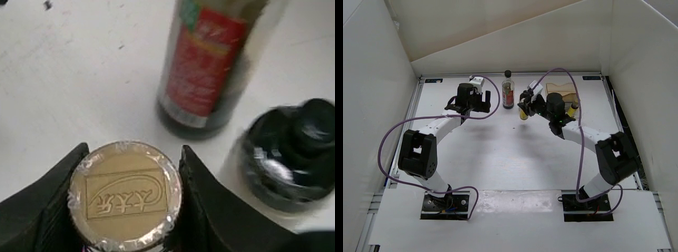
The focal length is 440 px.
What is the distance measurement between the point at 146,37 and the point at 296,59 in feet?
0.471

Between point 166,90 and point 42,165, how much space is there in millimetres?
112

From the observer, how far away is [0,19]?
0.397 metres

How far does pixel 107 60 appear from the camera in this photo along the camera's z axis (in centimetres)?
38.9

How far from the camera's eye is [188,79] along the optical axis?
28.9 cm

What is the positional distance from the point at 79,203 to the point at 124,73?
0.951 ft

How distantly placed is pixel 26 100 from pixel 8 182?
0.236ft

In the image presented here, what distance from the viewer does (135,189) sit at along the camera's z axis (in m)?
0.103

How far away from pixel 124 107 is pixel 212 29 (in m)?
0.147

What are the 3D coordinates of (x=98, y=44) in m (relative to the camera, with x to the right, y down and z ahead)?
(-0.064, -0.075, 0.396)

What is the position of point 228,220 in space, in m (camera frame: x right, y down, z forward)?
(0.012, 0.018, 0.087)

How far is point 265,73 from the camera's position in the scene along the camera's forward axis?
1.318 feet

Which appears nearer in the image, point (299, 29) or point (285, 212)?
point (285, 212)

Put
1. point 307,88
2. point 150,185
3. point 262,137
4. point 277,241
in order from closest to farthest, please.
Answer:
1. point 277,241
2. point 150,185
3. point 262,137
4. point 307,88

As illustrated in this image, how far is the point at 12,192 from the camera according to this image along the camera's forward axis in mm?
325

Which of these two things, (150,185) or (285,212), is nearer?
(150,185)

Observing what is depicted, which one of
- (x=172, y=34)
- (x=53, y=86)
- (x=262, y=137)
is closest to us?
(x=262, y=137)

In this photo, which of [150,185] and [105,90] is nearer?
[150,185]

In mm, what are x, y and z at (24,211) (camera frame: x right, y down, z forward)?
(-29, 17, 89)

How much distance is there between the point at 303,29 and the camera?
0.433m

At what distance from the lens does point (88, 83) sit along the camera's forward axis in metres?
0.376

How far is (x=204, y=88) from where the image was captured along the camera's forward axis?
29.0 cm
